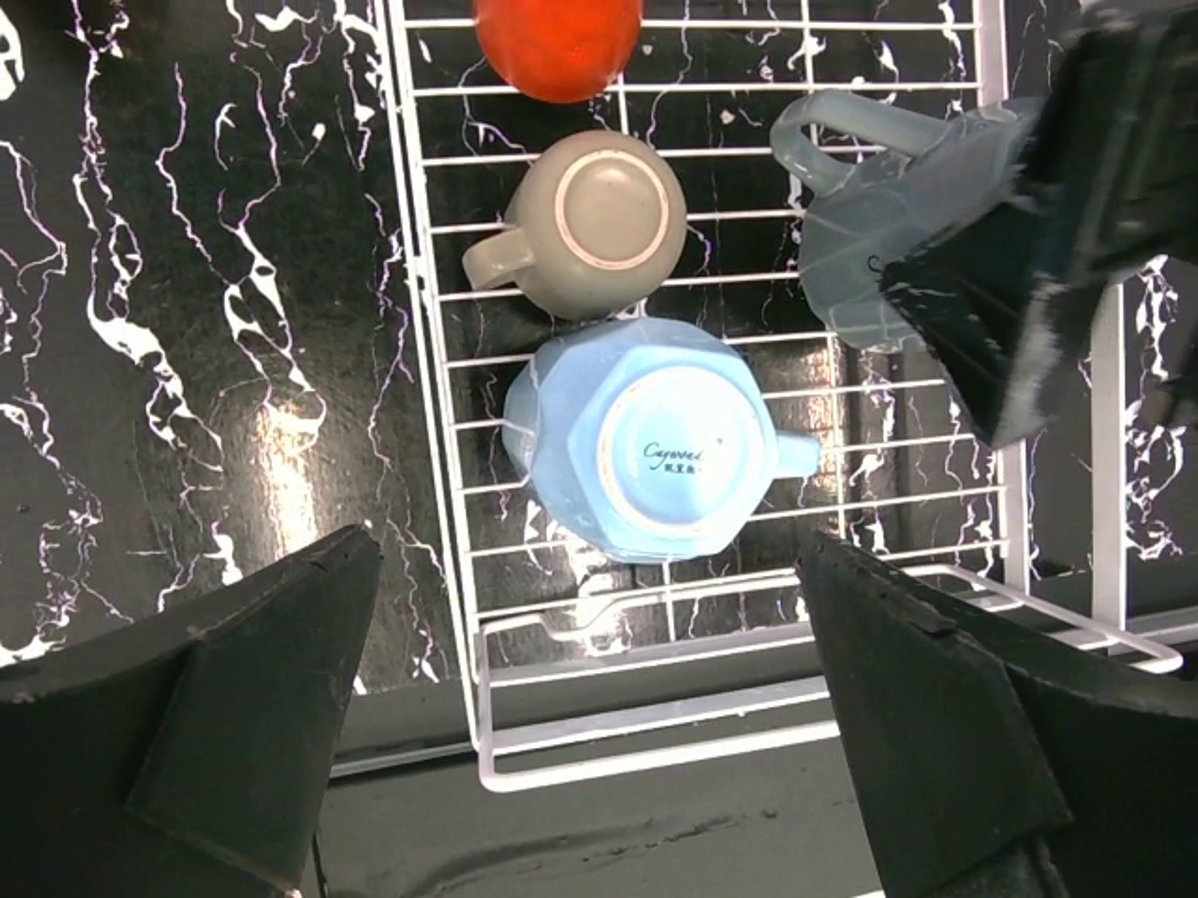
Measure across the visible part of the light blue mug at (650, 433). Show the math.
True size: about 7.0 cm
Opposite edges: (559, 519), (737, 354)
Size in pixels = sqrt((737 - 559)^2 + (519 - 354)^2) = 243 px
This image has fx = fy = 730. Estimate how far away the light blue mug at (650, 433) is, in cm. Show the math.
Distance from the camera = focal length * true size / size in pixels = 730 * 7.0 / 243 = 21.0 cm
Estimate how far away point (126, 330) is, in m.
0.311
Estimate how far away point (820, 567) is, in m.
0.142
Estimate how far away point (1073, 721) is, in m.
0.067
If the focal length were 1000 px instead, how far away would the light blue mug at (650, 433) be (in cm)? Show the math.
Distance from the camera = focal length * true size / size in pixels = 1000 * 7.0 / 243 = 28.8 cm
